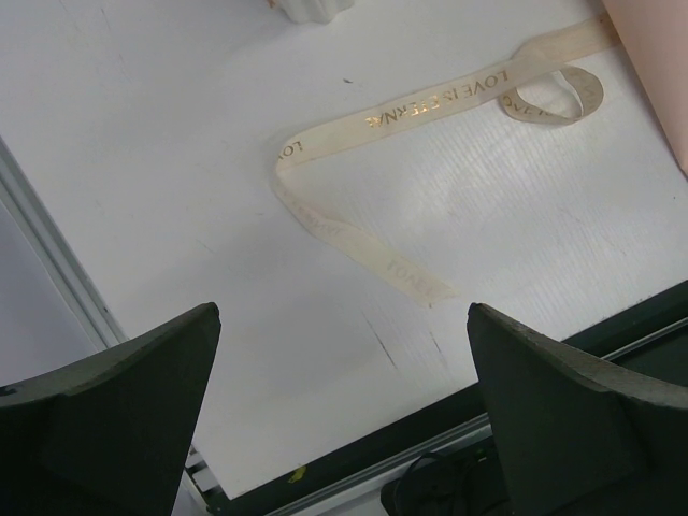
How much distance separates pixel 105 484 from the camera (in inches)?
3.15

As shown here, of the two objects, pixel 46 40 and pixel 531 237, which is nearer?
pixel 531 237

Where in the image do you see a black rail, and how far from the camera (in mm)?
(452, 430), 377 mm

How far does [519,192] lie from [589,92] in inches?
3.46

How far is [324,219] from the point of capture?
352 millimetres

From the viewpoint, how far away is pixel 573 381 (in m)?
0.08

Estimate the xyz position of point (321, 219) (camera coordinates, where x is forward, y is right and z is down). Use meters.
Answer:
(0.352, -0.020, -0.037)

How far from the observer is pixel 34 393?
0.07m

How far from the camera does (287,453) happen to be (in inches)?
15.39

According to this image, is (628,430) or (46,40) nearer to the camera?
(628,430)

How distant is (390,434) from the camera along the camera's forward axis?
381 millimetres

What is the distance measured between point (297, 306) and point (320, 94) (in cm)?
17.8

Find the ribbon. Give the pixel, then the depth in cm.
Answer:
(430, 108), 32.9 cm

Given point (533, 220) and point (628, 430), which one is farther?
point (533, 220)

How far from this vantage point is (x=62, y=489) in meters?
0.07

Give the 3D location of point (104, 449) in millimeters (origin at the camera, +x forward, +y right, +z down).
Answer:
(80, -46, 35)

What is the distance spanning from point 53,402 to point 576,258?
35.5 centimetres

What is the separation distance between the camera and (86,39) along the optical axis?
1.162 feet

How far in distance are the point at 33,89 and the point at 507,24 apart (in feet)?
1.31
